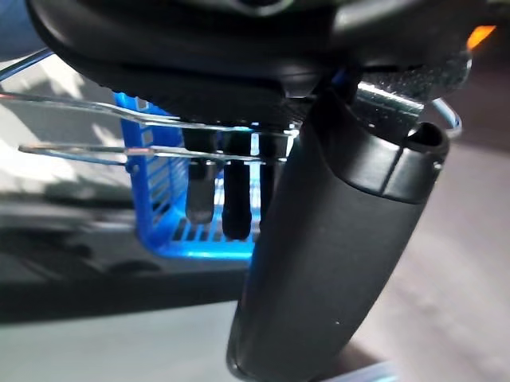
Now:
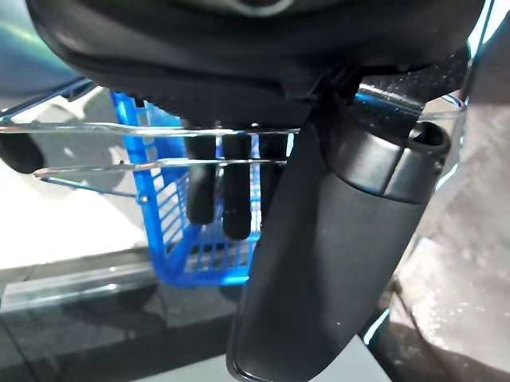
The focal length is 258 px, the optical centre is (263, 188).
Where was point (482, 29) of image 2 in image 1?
hidden
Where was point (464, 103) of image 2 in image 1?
hidden
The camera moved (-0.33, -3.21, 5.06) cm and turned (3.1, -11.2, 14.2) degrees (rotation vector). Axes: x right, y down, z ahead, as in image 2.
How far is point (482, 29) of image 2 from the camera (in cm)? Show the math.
In image 1: hidden, so can't triangulate
Depth ≈ 53.8 cm
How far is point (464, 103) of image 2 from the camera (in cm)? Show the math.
In image 1: hidden, so can't triangulate
Depth ≈ 59.6 cm
